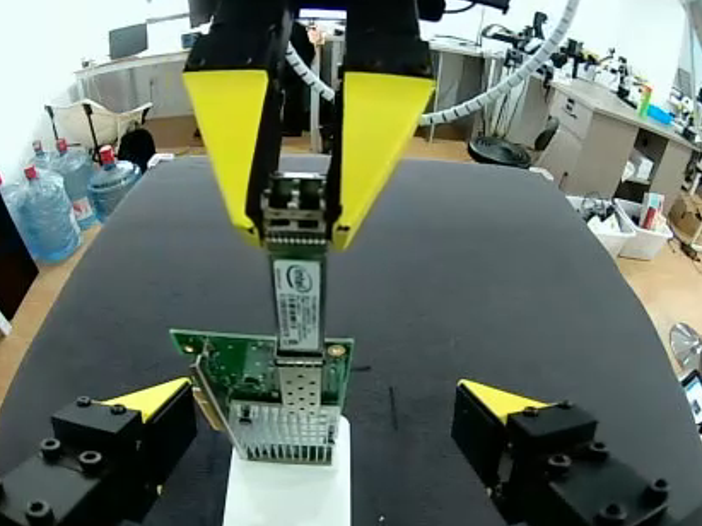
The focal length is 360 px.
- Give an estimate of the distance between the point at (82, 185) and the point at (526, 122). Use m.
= 2.57
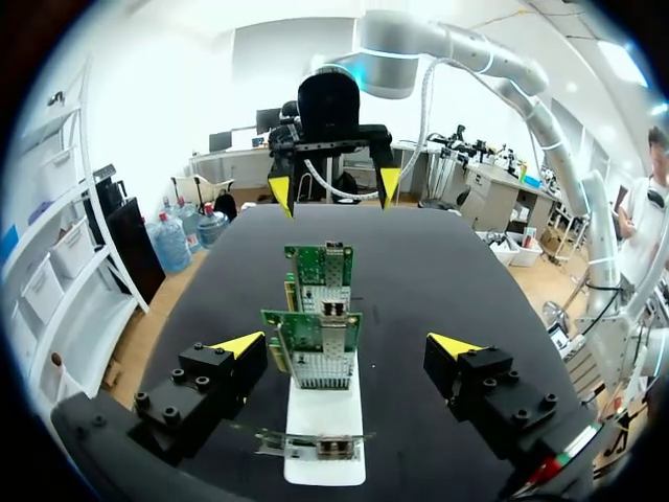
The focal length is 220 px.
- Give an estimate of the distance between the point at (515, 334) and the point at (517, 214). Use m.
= 2.08
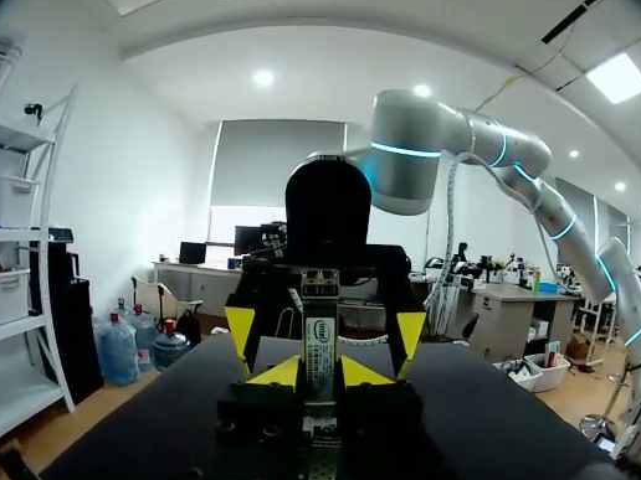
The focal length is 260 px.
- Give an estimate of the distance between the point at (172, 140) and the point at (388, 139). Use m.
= 3.07
